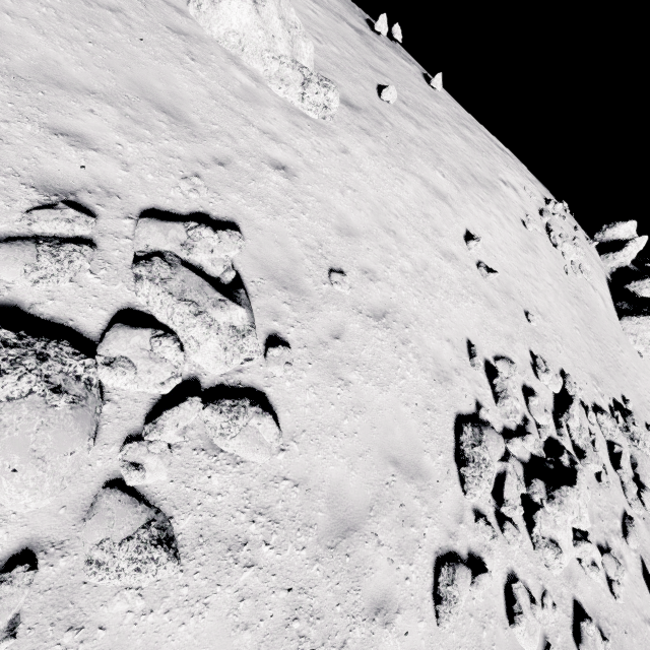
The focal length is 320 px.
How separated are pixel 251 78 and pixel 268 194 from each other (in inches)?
164

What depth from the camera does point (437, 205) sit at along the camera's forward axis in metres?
11.4

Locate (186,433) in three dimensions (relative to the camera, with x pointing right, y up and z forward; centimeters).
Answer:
(-171, -134, 401)

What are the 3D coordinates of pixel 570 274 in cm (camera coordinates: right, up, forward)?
(1269, 260, 1681)

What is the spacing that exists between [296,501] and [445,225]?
9.89 meters

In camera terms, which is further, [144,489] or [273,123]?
[273,123]

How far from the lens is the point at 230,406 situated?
439 cm

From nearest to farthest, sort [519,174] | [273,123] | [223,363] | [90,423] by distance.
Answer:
[90,423], [223,363], [273,123], [519,174]

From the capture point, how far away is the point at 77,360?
3.63 m

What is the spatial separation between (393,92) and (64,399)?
561 inches

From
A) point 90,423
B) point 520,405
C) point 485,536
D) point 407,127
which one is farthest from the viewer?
point 407,127

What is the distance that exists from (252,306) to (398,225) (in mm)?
5747

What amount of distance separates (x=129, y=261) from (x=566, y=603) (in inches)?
422

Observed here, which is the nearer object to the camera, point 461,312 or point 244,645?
point 244,645

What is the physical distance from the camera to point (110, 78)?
5891 millimetres

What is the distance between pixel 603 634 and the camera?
287 inches

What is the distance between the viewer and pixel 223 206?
238 inches

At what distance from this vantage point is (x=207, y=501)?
12.9ft

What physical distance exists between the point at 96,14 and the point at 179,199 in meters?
4.64

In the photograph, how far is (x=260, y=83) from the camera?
8.71 metres

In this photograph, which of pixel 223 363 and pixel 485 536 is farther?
pixel 485 536

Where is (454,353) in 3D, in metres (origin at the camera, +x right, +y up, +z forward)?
(3.33, -0.75, 8.37)

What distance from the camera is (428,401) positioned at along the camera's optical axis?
23.0ft
